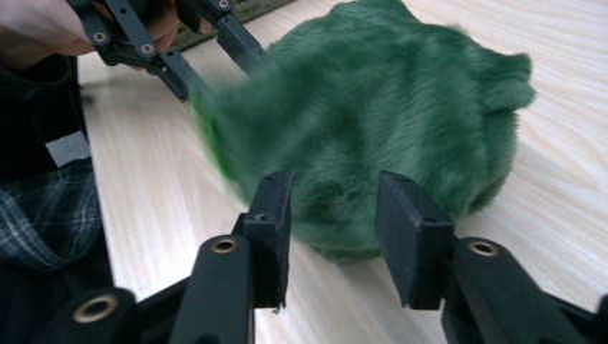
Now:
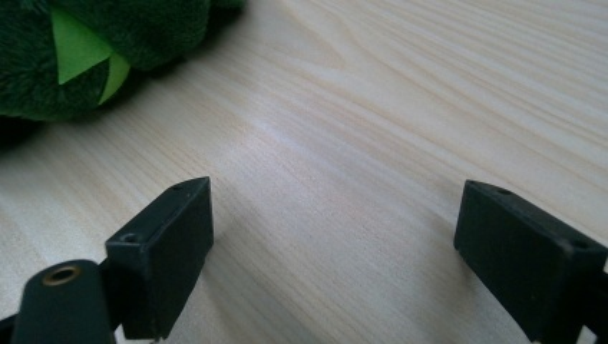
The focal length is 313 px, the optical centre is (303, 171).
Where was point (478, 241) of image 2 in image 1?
on the gripper
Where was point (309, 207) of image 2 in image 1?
hidden
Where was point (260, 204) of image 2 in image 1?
hidden
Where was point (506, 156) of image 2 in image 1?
out of view
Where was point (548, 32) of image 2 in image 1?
out of view
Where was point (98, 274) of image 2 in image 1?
on the gripper
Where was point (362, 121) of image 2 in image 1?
out of view
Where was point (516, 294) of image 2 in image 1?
on the gripper
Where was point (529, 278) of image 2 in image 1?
on the gripper
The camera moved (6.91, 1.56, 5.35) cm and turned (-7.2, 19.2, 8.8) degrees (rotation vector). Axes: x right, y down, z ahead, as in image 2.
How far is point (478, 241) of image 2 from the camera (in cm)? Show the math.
Same point in image 1: it moves with the camera, so can't triangulate
Depth by eye ≈ 7.7 cm
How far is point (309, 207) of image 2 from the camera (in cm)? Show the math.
Same point in image 1: hidden, so can't triangulate
Depth by eye ≈ 10.9 cm
